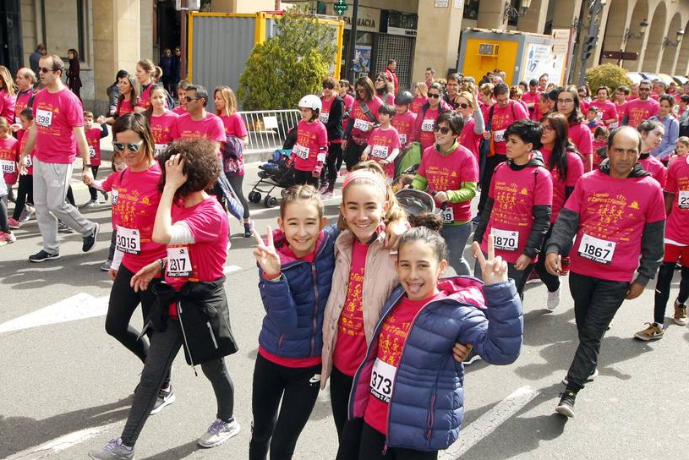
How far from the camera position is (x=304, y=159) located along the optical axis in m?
10.1

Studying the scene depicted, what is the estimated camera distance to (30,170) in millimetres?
8433

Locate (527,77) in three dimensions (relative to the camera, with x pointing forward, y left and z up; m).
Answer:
(25.62, -6.50, 5.38)

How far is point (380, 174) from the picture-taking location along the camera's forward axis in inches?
123

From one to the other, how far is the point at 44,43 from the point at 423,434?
20352mm

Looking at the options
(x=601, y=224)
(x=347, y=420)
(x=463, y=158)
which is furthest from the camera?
(x=463, y=158)

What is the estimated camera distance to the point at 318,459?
13.8 feet

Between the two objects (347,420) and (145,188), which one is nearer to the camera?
(347,420)

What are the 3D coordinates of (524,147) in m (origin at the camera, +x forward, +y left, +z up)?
(5.60, -1.41, 0.64)

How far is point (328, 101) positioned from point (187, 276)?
27.7 ft

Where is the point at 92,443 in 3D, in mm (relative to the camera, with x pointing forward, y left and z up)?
(4134, 1570, -1329)

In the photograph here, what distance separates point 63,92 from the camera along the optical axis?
7.49 meters

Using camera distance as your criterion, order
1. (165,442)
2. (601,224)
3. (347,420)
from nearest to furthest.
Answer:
(347,420)
(165,442)
(601,224)

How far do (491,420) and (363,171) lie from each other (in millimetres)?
2627

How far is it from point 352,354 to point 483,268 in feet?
2.33

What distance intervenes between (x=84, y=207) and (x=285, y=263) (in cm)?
781

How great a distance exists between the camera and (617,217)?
506 centimetres

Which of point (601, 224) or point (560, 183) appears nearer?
point (601, 224)

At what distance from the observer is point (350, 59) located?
1825 centimetres

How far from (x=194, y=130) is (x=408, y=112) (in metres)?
5.18

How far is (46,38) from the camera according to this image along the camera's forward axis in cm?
2014

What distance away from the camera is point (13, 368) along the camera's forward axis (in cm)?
501

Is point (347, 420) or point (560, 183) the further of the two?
point (560, 183)
